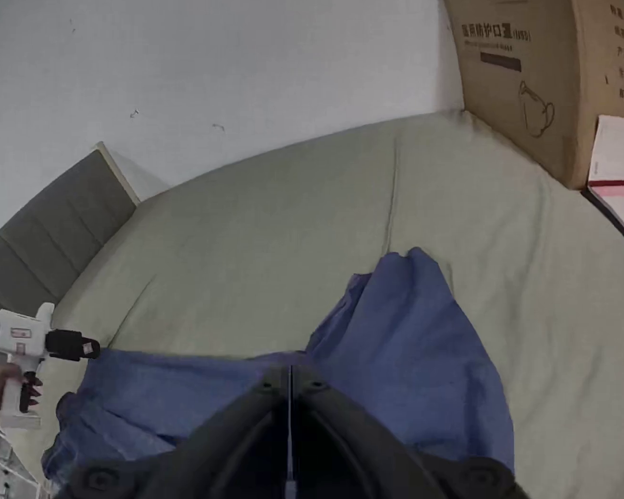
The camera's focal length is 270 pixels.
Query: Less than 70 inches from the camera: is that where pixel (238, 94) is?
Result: yes
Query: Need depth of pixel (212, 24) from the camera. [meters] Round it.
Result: 0.68 meters
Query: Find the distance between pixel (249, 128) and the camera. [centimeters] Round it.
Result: 95 centimeters
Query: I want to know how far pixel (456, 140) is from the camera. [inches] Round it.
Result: 24 inches
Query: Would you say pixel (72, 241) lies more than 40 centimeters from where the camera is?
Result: yes
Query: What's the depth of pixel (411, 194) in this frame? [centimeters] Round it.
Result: 49 centimeters
